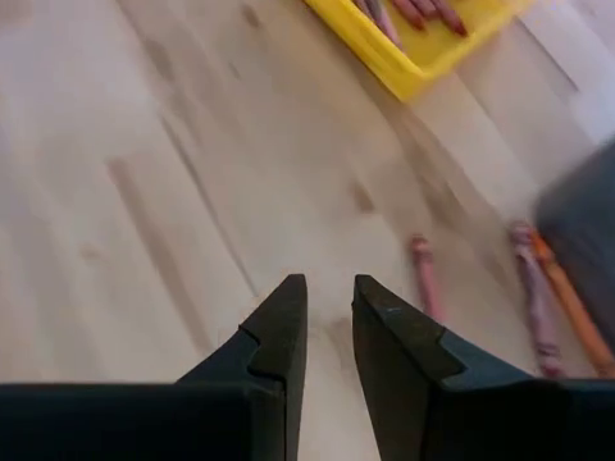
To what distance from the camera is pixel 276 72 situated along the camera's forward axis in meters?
0.266

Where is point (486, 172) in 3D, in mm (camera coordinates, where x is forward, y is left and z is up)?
(248, -106, 35)

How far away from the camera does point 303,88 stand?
0.862 ft

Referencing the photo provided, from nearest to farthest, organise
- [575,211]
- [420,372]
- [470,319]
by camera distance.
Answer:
[420,372] → [575,211] → [470,319]

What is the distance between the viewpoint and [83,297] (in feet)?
0.801

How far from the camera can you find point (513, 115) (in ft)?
0.833

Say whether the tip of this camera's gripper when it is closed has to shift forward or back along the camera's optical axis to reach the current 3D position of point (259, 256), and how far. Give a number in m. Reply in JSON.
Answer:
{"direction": "forward", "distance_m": 0.135}

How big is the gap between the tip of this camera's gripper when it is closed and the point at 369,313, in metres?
0.022

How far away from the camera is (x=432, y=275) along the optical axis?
9.38 inches

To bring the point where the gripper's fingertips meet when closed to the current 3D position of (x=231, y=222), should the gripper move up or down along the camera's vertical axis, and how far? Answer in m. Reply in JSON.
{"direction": "up", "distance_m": 0.023}

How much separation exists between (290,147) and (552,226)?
152mm

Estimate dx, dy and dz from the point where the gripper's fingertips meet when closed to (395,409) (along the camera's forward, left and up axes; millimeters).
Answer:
(-33, -8, -15)

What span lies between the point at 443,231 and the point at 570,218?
0.063m

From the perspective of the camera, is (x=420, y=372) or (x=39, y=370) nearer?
(x=420, y=372)

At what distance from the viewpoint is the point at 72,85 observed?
10.65 inches

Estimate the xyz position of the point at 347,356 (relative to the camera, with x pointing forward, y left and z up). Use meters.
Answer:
(0.232, -0.022, -0.070)

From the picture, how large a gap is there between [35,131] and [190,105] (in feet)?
0.342

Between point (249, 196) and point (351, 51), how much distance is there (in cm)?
11.4

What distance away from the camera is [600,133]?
0.249 metres

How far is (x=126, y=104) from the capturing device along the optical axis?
0.874 feet

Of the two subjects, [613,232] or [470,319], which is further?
[470,319]

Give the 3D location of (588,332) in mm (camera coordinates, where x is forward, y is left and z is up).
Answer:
(226, -151, -55)

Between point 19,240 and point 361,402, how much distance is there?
0.227 meters

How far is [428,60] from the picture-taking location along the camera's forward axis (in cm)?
25.8

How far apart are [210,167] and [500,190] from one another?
174 millimetres

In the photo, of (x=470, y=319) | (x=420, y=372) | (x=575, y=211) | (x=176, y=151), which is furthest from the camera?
(x=176, y=151)

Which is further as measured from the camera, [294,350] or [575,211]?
[575,211]
